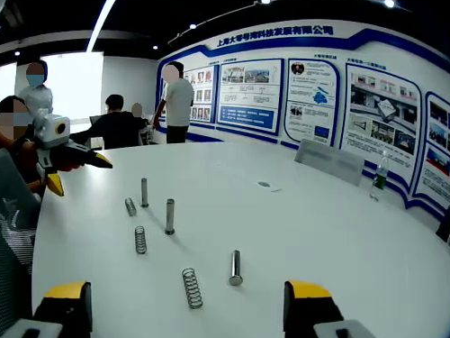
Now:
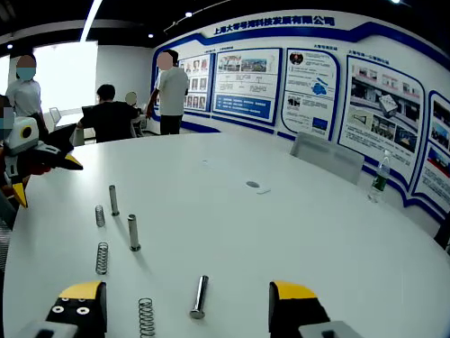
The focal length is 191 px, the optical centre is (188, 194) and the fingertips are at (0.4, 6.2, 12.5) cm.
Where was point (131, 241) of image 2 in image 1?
[167, 224]
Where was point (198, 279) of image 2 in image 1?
[230, 255]
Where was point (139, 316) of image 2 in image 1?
[185, 284]
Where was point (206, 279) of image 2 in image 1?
[238, 253]
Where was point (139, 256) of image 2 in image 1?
[174, 238]
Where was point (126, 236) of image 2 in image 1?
[160, 222]
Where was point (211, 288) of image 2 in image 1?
[243, 261]
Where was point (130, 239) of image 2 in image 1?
[167, 223]
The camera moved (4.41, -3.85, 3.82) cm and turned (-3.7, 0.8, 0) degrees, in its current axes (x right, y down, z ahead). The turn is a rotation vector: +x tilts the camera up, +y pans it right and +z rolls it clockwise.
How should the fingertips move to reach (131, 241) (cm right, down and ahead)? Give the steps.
In image 1: (167, 224)
Lens distortion: too large to triangulate
Depth by eye ≈ 25.9 cm
Right of the camera ≈ -8.1 cm
Down from the camera ≈ 6.6 cm
From the fingertips = (right, down, depth) - fingertips = (-8.1, 6.6, 25.9) - (0.4, 6.2, 12.5) = (-8.5, 0.4, 13.4) cm
Is that point where the fingertips would close? no
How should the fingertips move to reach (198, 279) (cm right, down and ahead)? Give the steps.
In image 1: (230, 255)
Lens distortion: too large to triangulate
Depth by eye ≈ 22.8 cm
Right of the camera ≈ 1.3 cm
Down from the camera ≈ 10.9 cm
From the fingertips = (right, down, depth) - fingertips = (1.3, 10.9, 22.8) - (0.4, 6.2, 12.5) = (0.9, 4.7, 10.3) cm
Is that point where the fingertips would close? no
